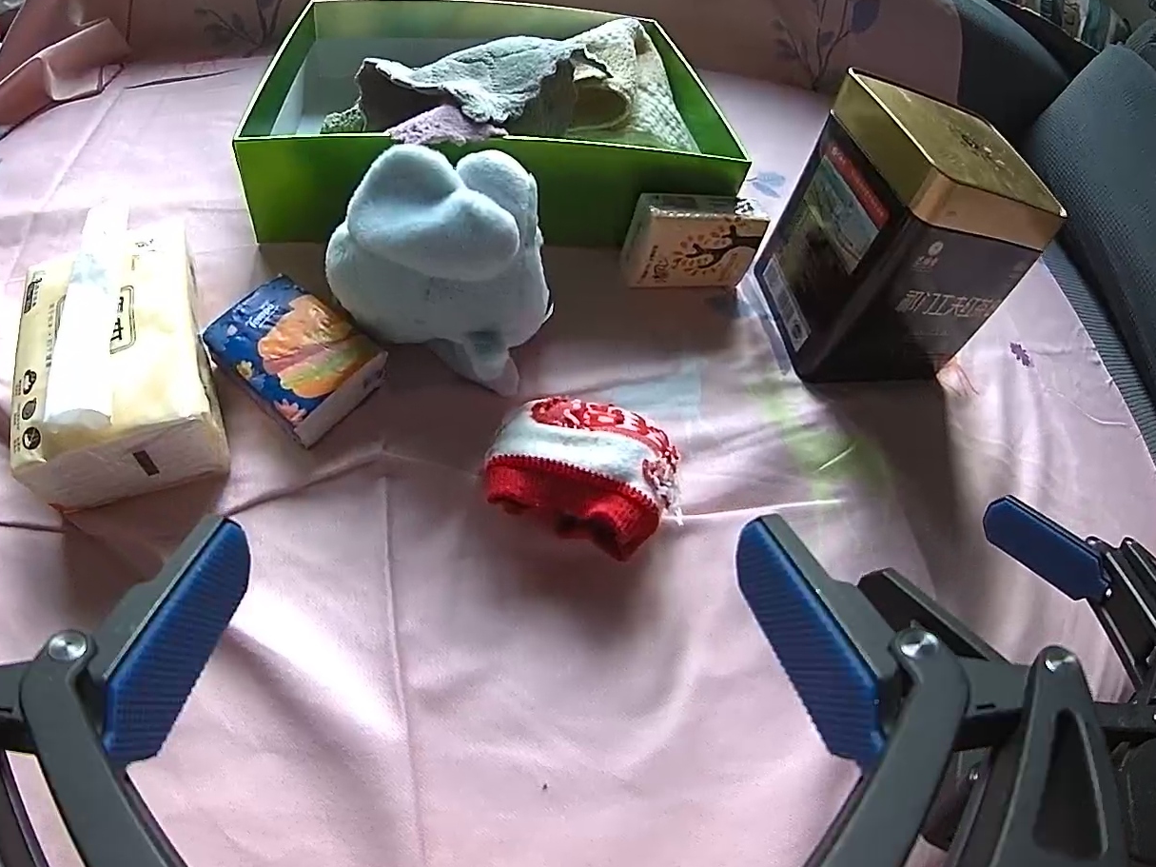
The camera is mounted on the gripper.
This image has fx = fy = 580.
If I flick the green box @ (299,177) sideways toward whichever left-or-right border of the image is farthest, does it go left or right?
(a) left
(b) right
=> b
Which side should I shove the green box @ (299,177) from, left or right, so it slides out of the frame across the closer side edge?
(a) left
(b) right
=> b
